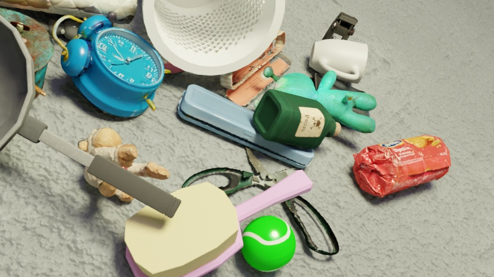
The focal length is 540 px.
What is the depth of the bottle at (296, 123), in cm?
77.2
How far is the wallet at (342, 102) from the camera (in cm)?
91.8
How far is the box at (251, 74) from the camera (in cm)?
87.0
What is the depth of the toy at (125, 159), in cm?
63.2
